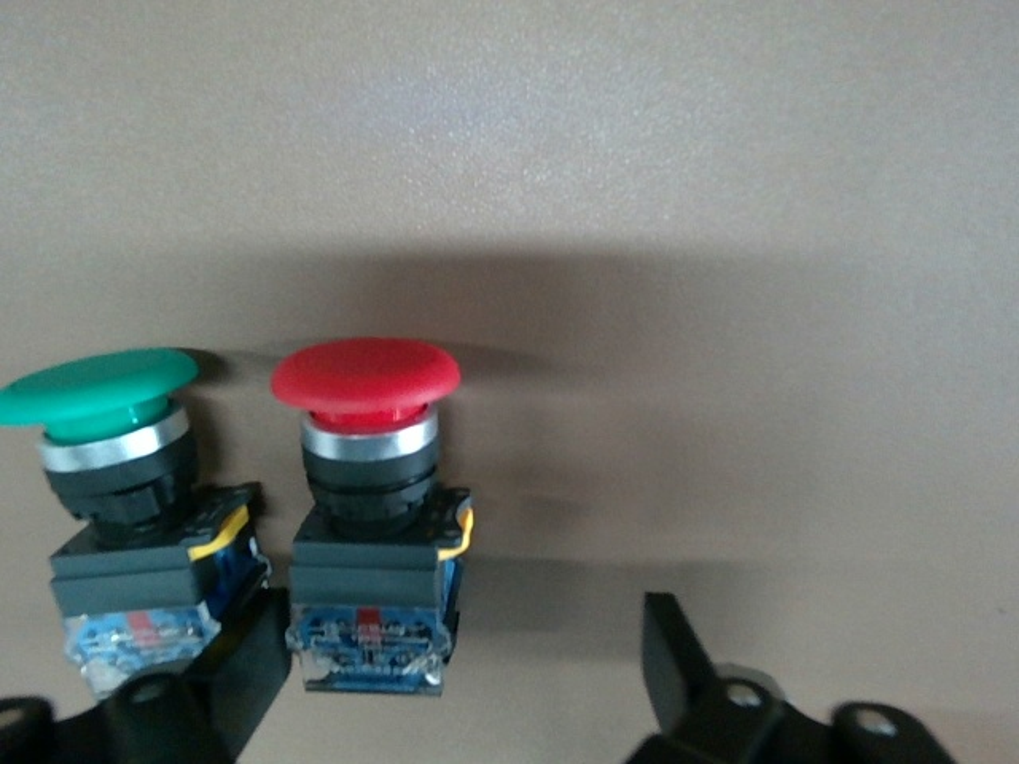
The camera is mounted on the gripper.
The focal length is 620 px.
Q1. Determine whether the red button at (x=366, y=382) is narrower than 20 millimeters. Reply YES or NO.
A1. NO

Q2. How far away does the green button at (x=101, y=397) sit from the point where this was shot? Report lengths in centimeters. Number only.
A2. 12

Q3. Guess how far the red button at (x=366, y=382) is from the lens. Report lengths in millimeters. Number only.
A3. 123

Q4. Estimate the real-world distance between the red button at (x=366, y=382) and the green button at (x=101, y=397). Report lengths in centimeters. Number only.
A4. 5

